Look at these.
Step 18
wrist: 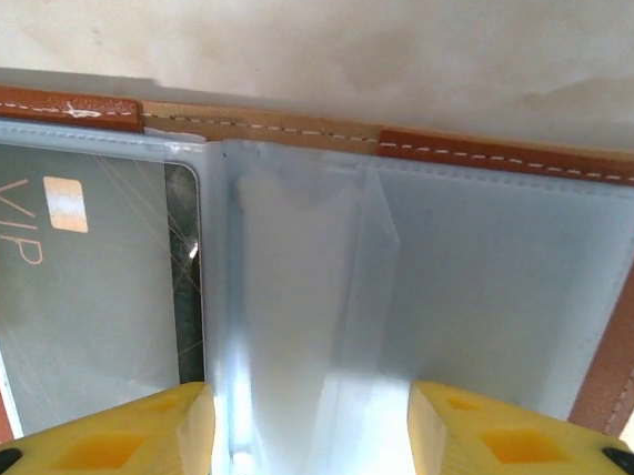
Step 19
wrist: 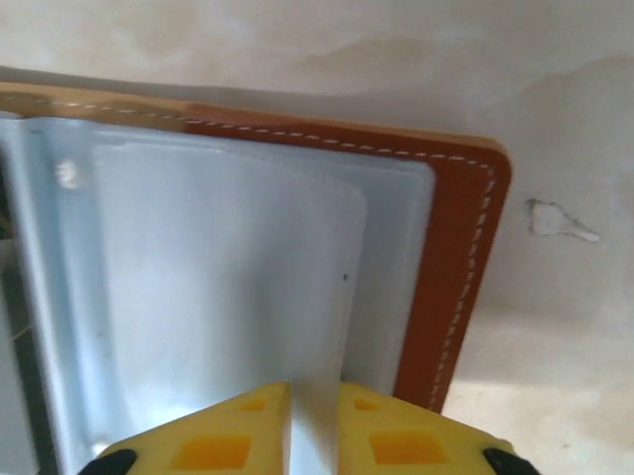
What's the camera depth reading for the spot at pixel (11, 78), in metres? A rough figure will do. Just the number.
0.08

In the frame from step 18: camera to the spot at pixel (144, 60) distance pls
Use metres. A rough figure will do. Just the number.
0.08

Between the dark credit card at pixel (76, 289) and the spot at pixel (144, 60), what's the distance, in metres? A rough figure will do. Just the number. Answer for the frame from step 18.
0.05

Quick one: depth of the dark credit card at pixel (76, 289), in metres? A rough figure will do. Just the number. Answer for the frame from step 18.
0.10

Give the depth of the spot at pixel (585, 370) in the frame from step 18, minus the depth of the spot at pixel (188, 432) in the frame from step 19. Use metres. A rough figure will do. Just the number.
0.02

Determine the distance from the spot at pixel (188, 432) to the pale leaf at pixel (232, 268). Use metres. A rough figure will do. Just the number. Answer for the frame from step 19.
0.03

